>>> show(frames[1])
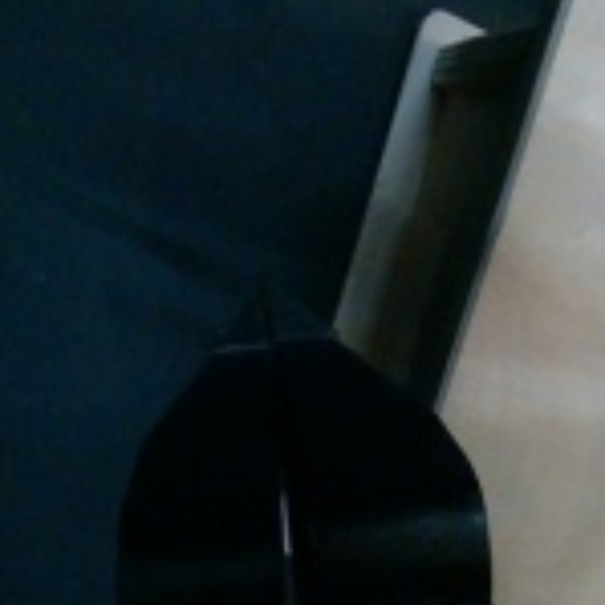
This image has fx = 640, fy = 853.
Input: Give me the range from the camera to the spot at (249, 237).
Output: ~24.3 centimeters
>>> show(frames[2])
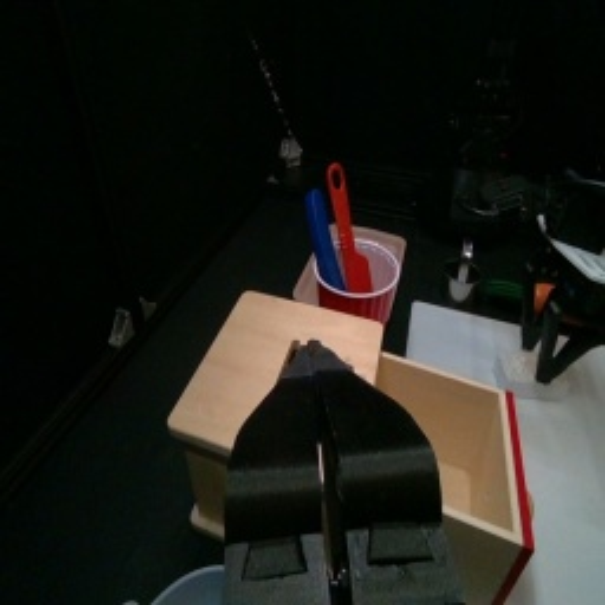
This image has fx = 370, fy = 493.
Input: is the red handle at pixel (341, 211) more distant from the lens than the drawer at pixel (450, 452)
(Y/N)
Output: Y
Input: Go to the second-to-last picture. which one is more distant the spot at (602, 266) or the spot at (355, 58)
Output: The spot at (355, 58)
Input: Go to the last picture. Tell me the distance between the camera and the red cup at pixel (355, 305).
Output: ~40.8 centimeters
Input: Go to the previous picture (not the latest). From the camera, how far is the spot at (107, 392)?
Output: ~25.1 centimeters
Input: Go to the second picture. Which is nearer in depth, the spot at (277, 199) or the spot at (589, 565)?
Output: The spot at (589, 565)
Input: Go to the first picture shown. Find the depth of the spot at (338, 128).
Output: ~23.8 centimeters
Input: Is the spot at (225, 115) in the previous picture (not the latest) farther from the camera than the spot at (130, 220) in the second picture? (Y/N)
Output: N
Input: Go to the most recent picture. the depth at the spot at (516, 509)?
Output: ~25.8 centimeters
